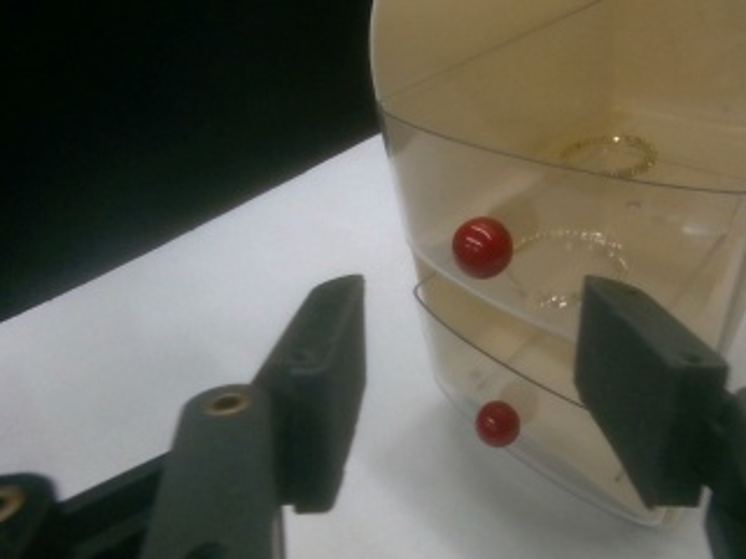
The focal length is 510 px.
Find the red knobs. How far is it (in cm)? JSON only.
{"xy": [481, 248], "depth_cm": 13.8}
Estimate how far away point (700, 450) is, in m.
0.071
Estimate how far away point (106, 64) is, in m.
0.675
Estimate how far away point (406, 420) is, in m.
0.268
